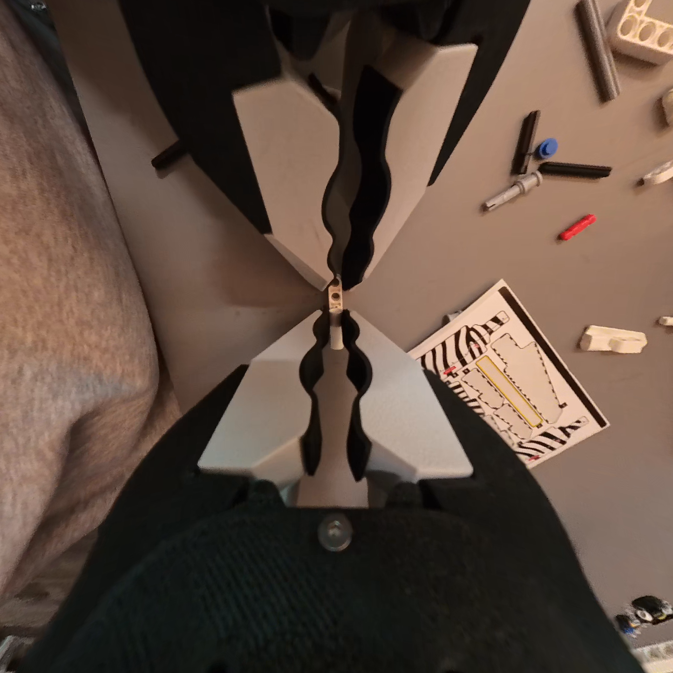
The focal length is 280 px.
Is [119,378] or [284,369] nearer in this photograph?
[284,369]

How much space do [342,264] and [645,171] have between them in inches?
5.91

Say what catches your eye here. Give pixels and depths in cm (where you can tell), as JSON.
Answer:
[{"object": "holed connector", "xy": [335, 294], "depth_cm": 15.8}, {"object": "white holed beam", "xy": [644, 33], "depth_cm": 11.2}, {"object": "short white pin", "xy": [335, 335]}, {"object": "zebra-striped sticker sheet", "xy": [510, 386], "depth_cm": 18.3}]

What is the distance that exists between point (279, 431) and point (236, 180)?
6.6 cm

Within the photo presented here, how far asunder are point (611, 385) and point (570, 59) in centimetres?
18.1

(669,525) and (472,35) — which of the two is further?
(669,525)

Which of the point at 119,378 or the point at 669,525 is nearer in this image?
the point at 119,378

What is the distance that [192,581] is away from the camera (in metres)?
0.044

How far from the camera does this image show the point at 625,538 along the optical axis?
248 mm

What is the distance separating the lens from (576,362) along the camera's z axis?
177 mm

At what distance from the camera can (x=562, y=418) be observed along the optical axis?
195mm

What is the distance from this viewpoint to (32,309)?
0.382 feet

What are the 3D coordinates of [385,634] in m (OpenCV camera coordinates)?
(0.007, 0.041, 0.039)

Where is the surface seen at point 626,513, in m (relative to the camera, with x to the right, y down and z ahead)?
(0.241, 0.147, 0.234)

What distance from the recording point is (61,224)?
0.117m

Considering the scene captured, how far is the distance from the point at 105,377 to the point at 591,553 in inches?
16.10

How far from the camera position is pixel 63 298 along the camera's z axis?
0.123 metres

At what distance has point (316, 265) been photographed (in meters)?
0.116
